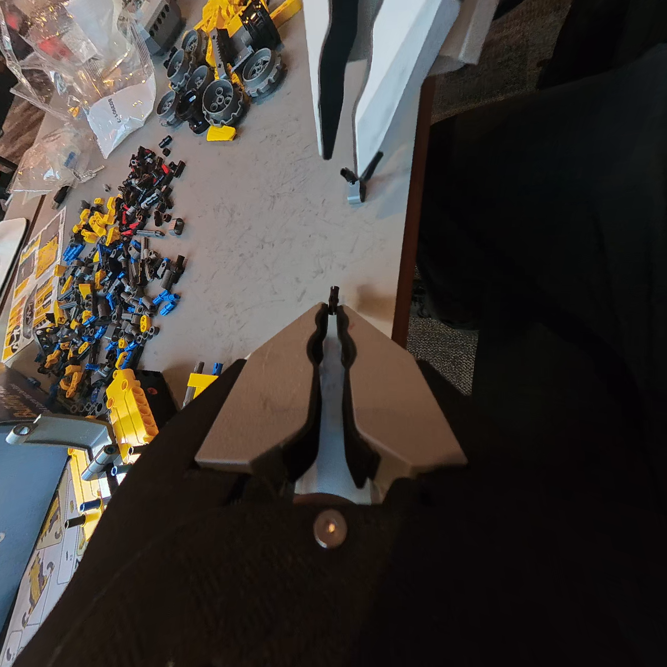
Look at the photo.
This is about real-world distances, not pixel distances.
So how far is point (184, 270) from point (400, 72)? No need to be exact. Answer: Best guess: 8 inches.
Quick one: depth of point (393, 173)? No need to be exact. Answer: About 6 inches from the camera.
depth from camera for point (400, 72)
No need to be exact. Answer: I'd estimate 4 inches.
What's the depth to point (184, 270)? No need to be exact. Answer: It's 9 inches away.
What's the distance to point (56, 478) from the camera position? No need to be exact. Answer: About 9 inches.
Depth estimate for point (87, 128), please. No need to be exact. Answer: 14 inches from the camera.
